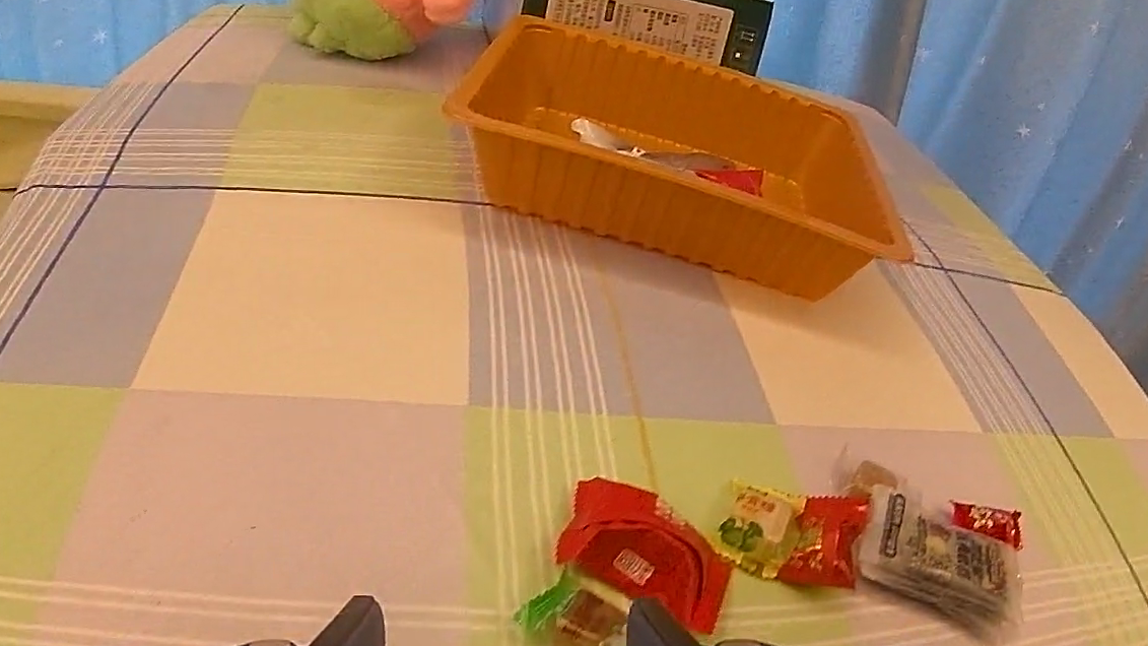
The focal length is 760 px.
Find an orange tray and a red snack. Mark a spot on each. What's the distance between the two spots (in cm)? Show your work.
Orange tray: pixel (700, 113), depth ≈ 52.5 cm
Red snack: pixel (627, 539), depth ≈ 25.9 cm
Offset in the image plane ≈ 29.5 cm
Depth offset = 52.5 - 25.9 = 26.6 cm
Straight-line distance = √(offset in the image plane² + depth offset²) = √(29.5² + 26.6²) = 39.7 cm
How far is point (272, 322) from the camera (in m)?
0.338
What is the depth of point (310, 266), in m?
0.373
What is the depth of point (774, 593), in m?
0.277
